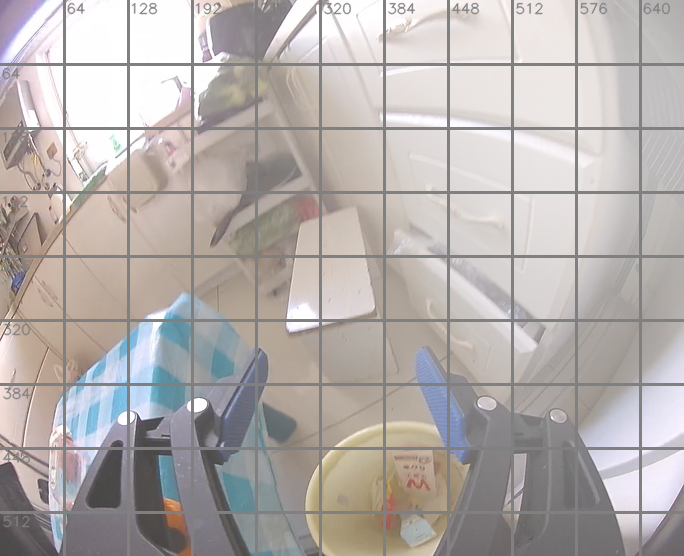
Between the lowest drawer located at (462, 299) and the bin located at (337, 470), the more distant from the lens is the lowest drawer.
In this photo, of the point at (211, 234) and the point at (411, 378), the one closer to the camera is the point at (411, 378).
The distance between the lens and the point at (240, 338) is 0.486 m.
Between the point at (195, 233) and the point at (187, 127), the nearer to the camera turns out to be the point at (187, 127).
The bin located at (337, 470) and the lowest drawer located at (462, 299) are 0.297 m apart.
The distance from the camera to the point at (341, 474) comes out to 0.298 m.
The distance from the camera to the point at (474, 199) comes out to 0.269 m.
